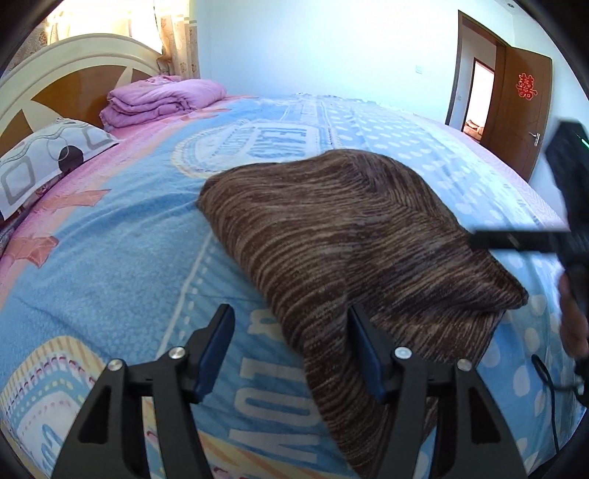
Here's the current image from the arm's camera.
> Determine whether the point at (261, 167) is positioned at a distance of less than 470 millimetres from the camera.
yep
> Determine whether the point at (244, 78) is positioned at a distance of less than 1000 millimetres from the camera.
nope
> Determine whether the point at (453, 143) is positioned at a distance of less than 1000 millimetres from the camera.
yep
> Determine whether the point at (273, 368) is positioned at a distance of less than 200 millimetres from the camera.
yep
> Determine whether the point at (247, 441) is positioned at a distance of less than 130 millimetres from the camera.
yep
